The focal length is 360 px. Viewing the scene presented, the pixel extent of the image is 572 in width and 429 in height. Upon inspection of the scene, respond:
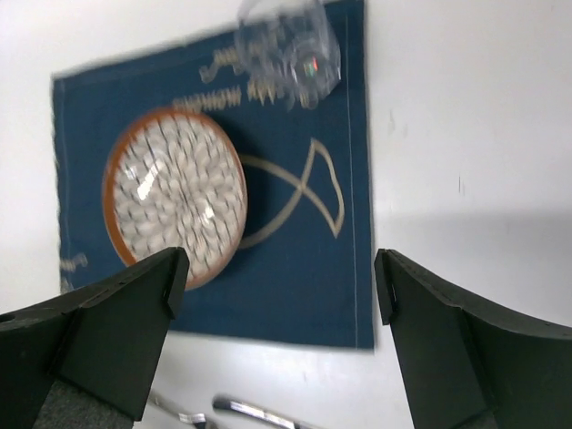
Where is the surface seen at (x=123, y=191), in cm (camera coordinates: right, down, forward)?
(-20.8, -2.9, 45.8)

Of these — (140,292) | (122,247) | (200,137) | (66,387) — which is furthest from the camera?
(122,247)

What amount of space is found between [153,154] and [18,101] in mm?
304

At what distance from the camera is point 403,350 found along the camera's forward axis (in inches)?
4.66

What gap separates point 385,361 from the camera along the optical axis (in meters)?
0.359

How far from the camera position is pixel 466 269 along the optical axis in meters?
0.326

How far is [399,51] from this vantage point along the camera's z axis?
0.343 m

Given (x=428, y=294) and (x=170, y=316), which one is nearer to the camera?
(x=428, y=294)

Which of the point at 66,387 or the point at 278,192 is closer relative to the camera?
the point at 66,387

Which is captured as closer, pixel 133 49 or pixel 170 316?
pixel 170 316

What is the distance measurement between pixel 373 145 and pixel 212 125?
0.174 metres

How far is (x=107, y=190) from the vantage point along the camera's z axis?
45.1 cm

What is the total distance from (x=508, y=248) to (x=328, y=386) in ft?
0.752

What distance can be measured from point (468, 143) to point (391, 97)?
0.085m

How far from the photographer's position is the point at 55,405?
75 millimetres

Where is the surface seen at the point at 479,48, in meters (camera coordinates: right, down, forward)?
(0.176, -0.151, 0.316)

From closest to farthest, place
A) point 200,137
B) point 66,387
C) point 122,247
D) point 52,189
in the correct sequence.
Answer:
point 66,387 < point 200,137 < point 122,247 < point 52,189

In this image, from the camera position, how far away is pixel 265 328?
0.407 meters

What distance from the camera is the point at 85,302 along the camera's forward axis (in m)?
0.089

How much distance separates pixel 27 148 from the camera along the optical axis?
56.4cm

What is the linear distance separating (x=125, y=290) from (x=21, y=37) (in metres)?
0.659

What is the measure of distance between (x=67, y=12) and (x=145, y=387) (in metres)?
0.598

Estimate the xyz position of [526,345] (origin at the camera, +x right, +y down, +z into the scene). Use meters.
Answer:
(0.038, 0.021, 0.055)
